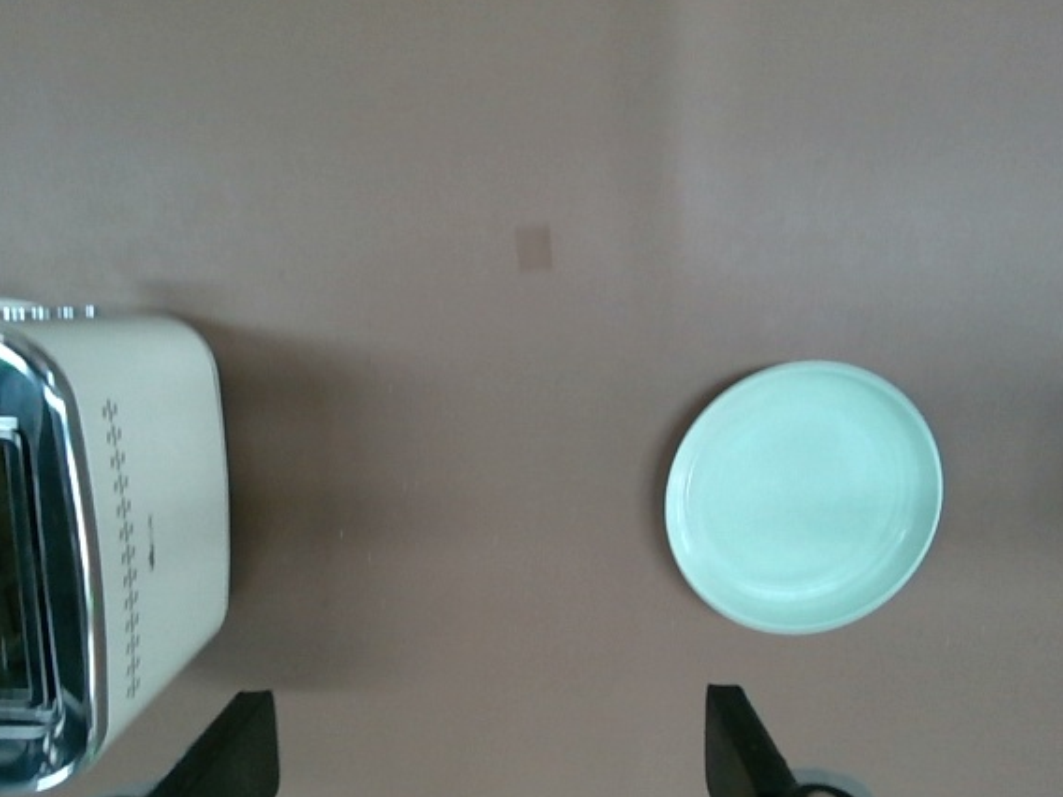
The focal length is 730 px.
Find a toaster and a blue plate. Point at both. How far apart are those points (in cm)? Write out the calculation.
Toaster: pixel (83, 461), depth ≈ 35.2 cm
Blue plate: pixel (803, 502), depth ≈ 53.1 cm
Gap in the image plane ≈ 41.8 cm
Depth gap = 53.1 − 35.2 = 17.9 cm
Straight-line distance = √(gap in the image plane² + depth gap²) = √(41.8² + 17.9²) = 45.5 cm
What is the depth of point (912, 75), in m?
0.484
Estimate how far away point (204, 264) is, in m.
0.503
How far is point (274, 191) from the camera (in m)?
0.494
